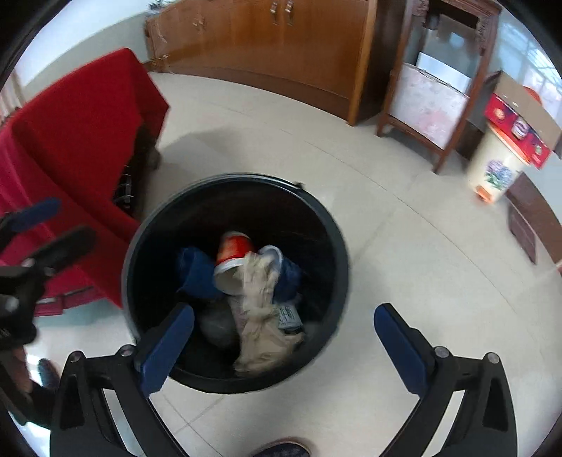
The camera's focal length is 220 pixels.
- Check the photo: how much farther is the surface at (344, 74) than the surface at (212, 205) (centimeters)? Format: JSON
- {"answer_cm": 33.8}
- how far is it the surface at (344, 74) to the surface at (212, 205)
Measure in centimeters. Format: JSON
- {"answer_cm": 76.2}
- distance camera the surface at (318, 367)
Measure in centimeters. Format: JSON
- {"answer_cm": 35.7}
- Depth of the surface at (432, 255) from the viewer (centimeters)? Format: JSON
- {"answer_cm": 48.0}
- I'd like to know the distance between the surface at (432, 255) and the surface at (343, 300). Measure in centimeters. Format: JSON
- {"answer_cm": 45.8}
- Please determine how far apart the surface at (412, 302) and the surface at (150, 301) are. Measure in centimeters. Format: JSON
- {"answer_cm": 50.4}
- Is the surface at (412, 302) less than 30 centimetres from the camera? Format: JSON
- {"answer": false}
